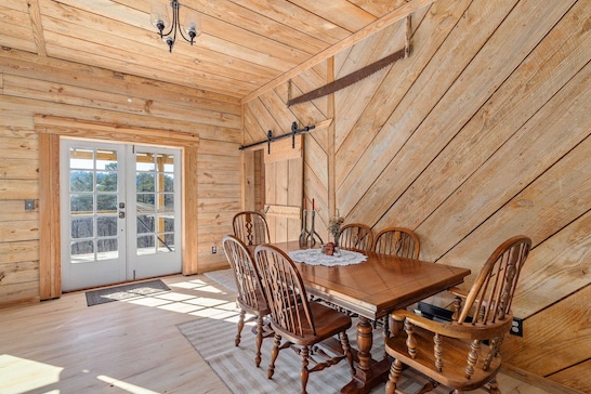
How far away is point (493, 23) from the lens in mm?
2042

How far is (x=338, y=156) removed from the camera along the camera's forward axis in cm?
316

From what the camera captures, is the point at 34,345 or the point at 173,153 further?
the point at 173,153

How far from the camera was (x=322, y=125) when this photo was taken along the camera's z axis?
330 centimetres

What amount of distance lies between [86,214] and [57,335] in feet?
5.42

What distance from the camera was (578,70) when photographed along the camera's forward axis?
5.65ft

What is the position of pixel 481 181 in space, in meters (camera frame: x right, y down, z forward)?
(1.31, -0.11, 2.11)

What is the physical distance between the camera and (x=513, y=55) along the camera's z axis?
1.96 metres

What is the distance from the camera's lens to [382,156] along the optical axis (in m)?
2.71

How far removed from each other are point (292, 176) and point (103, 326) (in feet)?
8.15

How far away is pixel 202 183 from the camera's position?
4507 millimetres

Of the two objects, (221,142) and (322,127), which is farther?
(221,142)

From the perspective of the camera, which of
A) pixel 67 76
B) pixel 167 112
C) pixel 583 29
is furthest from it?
pixel 167 112

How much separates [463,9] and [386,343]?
7.70 ft

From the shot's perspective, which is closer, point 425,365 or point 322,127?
point 425,365

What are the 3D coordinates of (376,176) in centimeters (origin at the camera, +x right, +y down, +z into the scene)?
(75, -19, 278)

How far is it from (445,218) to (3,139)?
4.47 m

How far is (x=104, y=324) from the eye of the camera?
2.76 meters

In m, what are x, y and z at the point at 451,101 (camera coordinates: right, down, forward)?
(1.17, -0.72, 2.25)

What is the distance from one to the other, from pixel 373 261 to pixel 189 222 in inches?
120

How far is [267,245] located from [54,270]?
321 centimetres

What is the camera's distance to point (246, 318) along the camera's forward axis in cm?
289

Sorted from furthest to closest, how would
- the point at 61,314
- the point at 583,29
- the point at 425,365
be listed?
the point at 61,314, the point at 583,29, the point at 425,365
